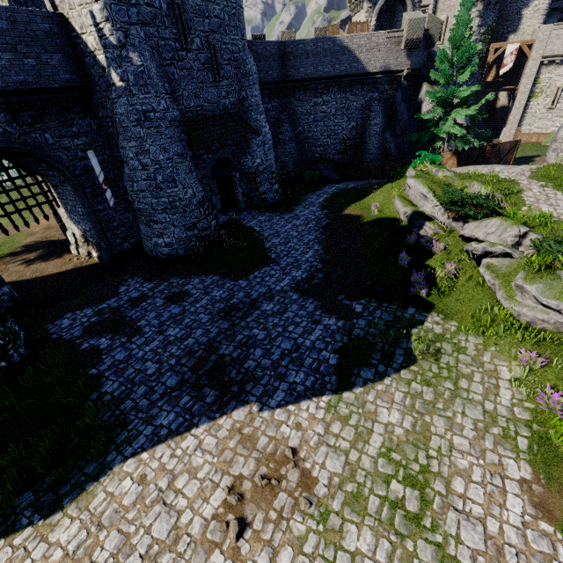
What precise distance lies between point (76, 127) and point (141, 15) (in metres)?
5.88

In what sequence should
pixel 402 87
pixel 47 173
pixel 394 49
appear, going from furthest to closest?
pixel 402 87, pixel 394 49, pixel 47 173

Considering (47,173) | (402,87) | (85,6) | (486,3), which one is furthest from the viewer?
(486,3)

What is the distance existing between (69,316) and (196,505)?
34.9 ft

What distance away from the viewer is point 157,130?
13547 millimetres

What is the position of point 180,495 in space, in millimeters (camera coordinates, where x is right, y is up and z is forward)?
(-2275, -4839, 6359)

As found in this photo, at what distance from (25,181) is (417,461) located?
68.7 ft

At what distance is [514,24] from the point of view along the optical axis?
33.8 meters

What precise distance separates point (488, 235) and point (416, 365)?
257 inches

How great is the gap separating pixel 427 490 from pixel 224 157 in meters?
19.5

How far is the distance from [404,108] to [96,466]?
30961mm

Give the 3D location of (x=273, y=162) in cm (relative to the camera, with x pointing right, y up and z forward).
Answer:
(-65, 933, 2203)

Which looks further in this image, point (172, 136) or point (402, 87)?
point (402, 87)

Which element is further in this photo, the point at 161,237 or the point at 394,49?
the point at 394,49

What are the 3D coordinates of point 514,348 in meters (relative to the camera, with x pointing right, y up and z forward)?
(7.06, -2.04, 8.55)

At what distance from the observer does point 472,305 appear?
33.6 ft

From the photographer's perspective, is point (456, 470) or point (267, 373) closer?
point (456, 470)

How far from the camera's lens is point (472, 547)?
17.4ft

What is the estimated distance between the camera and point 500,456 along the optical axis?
6.47 metres

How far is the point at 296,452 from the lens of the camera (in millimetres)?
6887

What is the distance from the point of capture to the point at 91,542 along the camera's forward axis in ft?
19.0

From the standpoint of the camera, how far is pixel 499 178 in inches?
628

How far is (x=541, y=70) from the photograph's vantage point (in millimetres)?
30734
